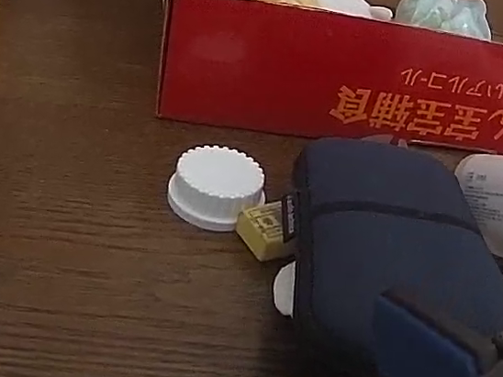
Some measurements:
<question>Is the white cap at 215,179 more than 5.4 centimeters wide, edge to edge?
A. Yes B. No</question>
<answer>B</answer>
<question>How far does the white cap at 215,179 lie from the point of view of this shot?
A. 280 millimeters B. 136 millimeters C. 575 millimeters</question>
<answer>A</answer>
